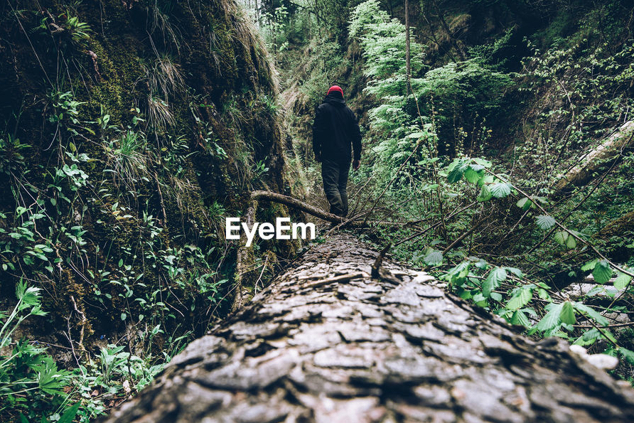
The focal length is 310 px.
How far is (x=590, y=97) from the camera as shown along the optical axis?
6.72 meters

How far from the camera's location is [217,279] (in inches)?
113

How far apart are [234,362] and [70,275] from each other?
6.13ft

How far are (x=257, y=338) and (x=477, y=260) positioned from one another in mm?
1362

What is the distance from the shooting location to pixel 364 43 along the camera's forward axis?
10.7 m

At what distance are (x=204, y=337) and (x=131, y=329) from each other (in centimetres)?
162

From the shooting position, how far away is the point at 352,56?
14315 millimetres

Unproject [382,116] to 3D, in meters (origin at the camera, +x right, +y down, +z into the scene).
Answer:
(2.12, -2.94, 9.72)

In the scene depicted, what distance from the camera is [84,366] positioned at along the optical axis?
2.07m

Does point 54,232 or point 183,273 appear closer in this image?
point 54,232

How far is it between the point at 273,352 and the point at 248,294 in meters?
1.80

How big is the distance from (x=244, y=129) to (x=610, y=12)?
10.1 m

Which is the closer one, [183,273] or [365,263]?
[365,263]

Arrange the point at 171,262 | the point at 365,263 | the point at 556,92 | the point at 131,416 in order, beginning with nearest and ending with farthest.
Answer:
1. the point at 131,416
2. the point at 365,263
3. the point at 171,262
4. the point at 556,92

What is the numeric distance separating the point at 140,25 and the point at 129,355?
2.90 meters

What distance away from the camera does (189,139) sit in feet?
10.4

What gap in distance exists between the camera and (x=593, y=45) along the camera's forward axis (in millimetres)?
7658

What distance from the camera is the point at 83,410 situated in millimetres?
1895

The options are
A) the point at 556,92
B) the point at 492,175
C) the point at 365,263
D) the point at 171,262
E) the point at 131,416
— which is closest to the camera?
the point at 131,416

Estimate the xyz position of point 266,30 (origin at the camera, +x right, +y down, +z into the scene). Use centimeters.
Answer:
(-125, -468, 842)

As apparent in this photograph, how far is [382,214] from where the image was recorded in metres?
4.59

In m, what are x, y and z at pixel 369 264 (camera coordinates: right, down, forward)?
(0.39, 0.39, 2.15)

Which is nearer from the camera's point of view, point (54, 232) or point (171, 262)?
point (54, 232)
